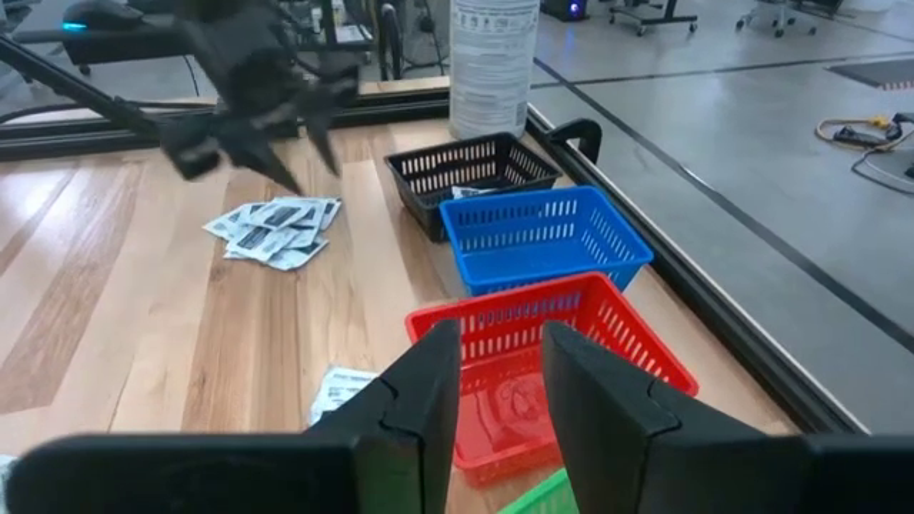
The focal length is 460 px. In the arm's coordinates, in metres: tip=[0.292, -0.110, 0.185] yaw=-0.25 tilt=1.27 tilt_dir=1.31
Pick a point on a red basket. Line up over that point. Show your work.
Red basket: at (576, 300)
Where the gripper would land: below the picture
Offset right in the picture ≈ 0.083 m
Offset up in the picture ≈ 0.180 m
Picture right, in the arm's axes = (cos(yaw), sin(yaw)) = (cos(-0.25), sin(-0.25)) = (0.969, -0.247)
Picture up, in the arm's axes = (-sin(yaw), cos(yaw)) = (0.247, 0.969)
Move = offset right × picture right + offset up × picture up = 0.083 × (0.969, -0.247) + 0.180 × (0.247, 0.969) = (0.125, 0.154) m
New position = tip + move = (0.292, -0.110) + (0.125, 0.154) = (0.417, 0.044) m
Distance to move = √(0.125² + 0.154²) = 0.198 m
Lined up already (within 0.02 m)? 0.198 ≥ 0.02, so no
